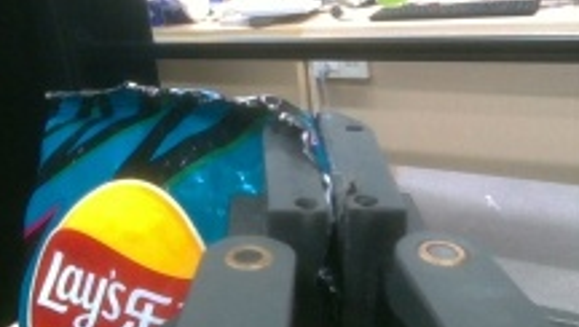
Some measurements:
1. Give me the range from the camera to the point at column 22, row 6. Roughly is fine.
1.4 metres from the camera.
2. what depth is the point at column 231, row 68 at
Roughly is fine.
The depth is 1.8 metres.
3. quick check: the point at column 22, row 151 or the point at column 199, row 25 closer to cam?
Looks like the point at column 22, row 151.
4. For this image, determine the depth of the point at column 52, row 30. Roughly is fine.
About 1.4 metres.
